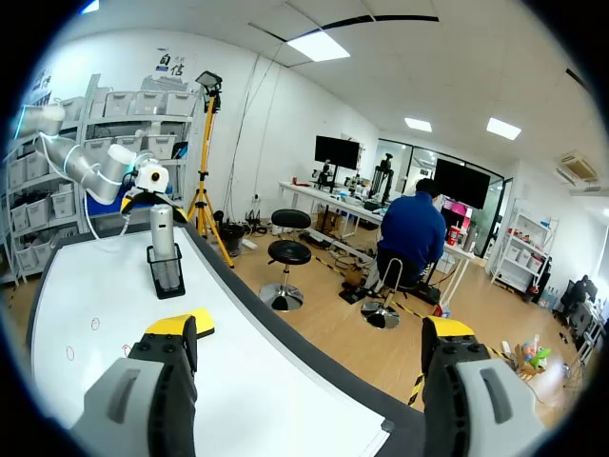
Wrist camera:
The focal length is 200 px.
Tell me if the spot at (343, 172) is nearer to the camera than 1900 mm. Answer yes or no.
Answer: no
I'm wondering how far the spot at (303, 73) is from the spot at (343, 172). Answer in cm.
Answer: 211.3 cm
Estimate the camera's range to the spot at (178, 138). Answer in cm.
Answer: 160.0 cm
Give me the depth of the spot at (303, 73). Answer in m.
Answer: 2.592 m
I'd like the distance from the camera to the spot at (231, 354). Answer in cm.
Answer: 27.8 cm
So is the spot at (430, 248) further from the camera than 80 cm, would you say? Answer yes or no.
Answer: yes
